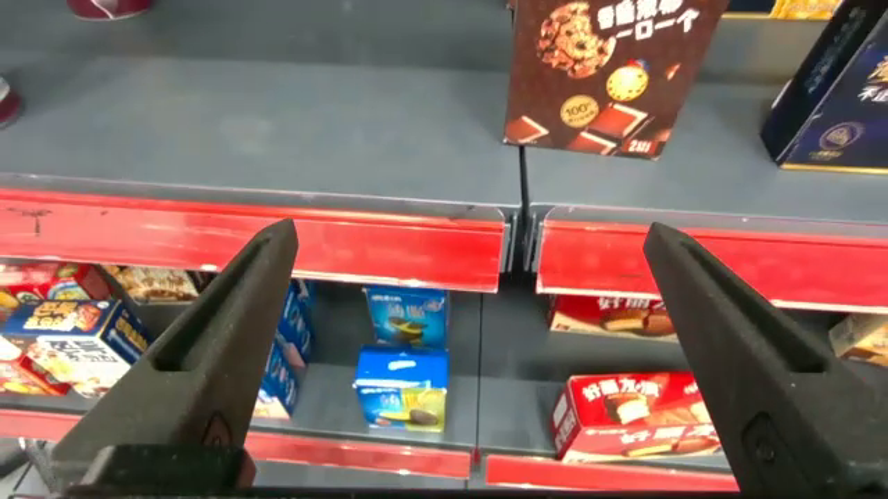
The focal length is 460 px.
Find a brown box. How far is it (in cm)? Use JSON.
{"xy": [608, 54], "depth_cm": 21.7}
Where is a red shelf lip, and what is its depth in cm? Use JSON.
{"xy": [362, 247], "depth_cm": 24.5}
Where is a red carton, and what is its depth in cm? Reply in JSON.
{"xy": [627, 416], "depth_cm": 46.0}
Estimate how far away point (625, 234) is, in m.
0.226
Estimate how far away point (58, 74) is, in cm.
33.5
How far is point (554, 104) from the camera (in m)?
0.242
